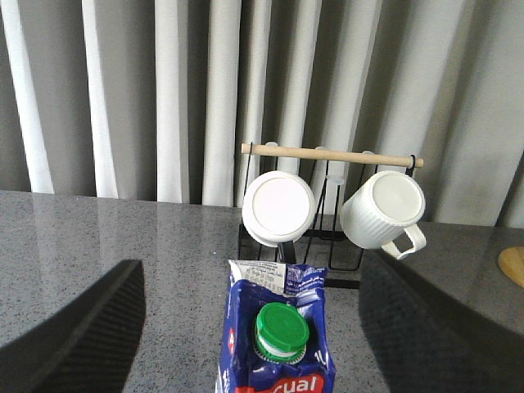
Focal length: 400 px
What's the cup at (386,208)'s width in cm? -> approximately 10.0 centimetres
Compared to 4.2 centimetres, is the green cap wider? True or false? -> false
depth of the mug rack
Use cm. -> approximately 48.8 centimetres
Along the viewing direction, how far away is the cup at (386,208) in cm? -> approximately 48.4 centimetres
